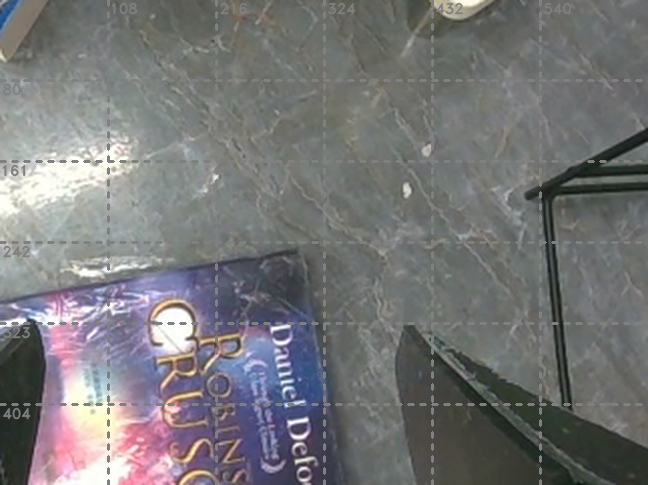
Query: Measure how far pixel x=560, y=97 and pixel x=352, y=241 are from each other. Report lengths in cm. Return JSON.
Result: {"value_cm": 14}
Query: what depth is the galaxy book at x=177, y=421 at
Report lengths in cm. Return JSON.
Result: {"value_cm": 37}
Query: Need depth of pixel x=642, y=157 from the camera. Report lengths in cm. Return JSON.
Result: {"value_cm": 45}
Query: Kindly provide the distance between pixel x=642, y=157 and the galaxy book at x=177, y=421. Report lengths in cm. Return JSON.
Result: {"value_cm": 29}
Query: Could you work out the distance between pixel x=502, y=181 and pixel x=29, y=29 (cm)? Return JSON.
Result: {"value_cm": 27}
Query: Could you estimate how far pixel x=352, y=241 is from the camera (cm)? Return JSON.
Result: {"value_cm": 42}
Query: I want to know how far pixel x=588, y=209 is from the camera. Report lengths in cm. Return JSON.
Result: {"value_cm": 44}
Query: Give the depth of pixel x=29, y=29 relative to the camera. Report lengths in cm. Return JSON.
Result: {"value_cm": 41}
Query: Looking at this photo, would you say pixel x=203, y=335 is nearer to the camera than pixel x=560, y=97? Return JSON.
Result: {"value": true}
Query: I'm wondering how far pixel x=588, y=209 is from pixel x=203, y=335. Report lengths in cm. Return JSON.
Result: {"value_cm": 22}
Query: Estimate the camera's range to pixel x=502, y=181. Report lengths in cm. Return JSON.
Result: {"value_cm": 44}
